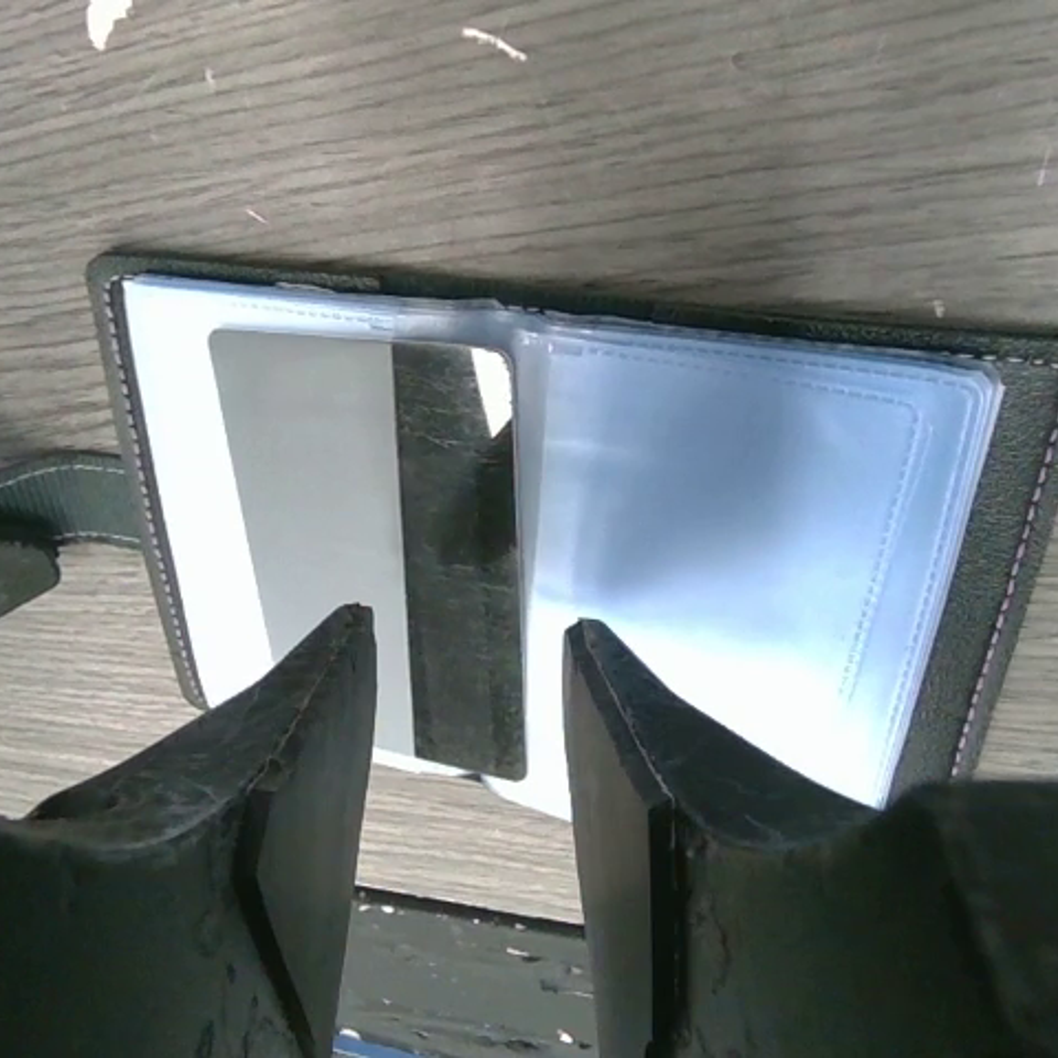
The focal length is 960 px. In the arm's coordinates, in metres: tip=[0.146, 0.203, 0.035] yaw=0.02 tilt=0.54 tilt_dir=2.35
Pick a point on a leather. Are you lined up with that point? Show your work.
Leather: at (1048, 364)
Going straight down, the gripper lands at: (504, 590)
Offset right in the image ≈ 0.072 m
Offset up in the image ≈ 0.047 m
Image right, in the arm's axes = (cos(yaw), sin(yaw)) = (cos(0.02), sin(0.02)) = (1.000, 0.020)
Image up, in the arm's axes = (-sin(yaw), cos(yaw)) = (-0.020, 1.000)
Move = offset right * image right + offset up * image up = 0.072 * (1.000, 0.020) + 0.047 * (-0.020, 1.000) = (0.071, 0.048) m
New position = tip + move = (0.146, 0.203) + (0.071, 0.048) = (0.217, 0.251) m
Distance to move = sqrt(0.071^2 + 0.048^2) = 0.086 m
Lined up (within 0.02 m)? 0.086 >= 0.02, so no
